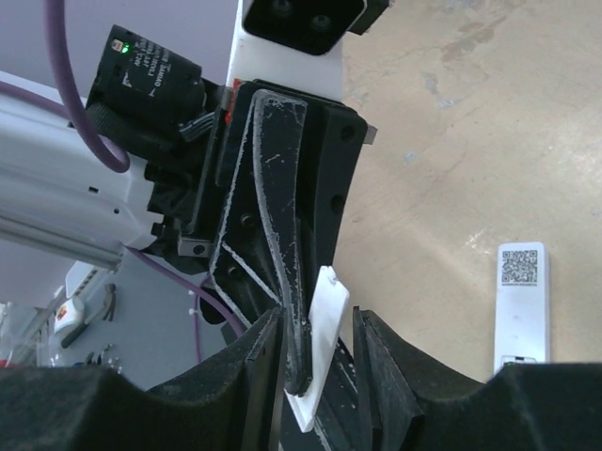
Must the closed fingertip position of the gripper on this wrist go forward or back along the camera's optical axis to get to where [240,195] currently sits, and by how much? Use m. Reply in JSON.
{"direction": "forward", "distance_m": 0.045}

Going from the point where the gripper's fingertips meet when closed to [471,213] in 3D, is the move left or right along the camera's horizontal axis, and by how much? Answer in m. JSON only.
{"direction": "right", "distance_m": 0.150}

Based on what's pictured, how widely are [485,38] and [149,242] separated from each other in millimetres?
410

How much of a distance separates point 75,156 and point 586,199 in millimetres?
387

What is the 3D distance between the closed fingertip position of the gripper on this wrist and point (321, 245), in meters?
0.039

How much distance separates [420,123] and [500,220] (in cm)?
14.9

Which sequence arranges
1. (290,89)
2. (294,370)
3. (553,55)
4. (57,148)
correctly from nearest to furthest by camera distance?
(294,370), (290,89), (57,148), (553,55)

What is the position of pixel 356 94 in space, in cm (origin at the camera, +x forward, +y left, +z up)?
(52.3, -7.2, 16.8)

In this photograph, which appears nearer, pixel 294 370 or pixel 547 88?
pixel 294 370

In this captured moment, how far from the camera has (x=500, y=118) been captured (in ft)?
1.250

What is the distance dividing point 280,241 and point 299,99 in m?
0.064

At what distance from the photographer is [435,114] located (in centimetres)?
43.3

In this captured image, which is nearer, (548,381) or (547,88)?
(548,381)

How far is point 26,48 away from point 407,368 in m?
0.663

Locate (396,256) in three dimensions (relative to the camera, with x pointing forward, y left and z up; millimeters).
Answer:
(404, -96, -31)

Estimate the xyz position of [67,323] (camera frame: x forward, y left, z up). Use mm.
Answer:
(743, 414, -175)

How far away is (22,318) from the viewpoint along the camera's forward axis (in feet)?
3.424

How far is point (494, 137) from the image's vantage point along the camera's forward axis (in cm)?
37.8

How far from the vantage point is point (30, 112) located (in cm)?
28.6

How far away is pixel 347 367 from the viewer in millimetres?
393

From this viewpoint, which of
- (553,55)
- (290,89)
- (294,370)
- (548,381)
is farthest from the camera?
(553,55)

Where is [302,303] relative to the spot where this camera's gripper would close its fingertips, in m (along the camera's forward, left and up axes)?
(0.019, 0.006, -0.004)

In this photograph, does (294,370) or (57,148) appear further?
(57,148)

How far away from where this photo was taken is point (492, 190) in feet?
1.189

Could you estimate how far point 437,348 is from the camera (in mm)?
346

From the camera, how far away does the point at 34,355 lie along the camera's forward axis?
861mm

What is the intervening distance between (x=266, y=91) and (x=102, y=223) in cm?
28.3
